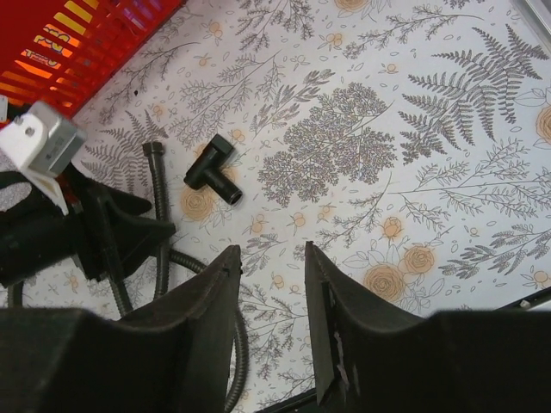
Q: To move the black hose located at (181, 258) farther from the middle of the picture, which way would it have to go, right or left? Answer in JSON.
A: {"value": "left"}
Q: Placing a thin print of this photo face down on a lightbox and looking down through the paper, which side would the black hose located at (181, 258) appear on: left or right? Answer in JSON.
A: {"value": "right"}
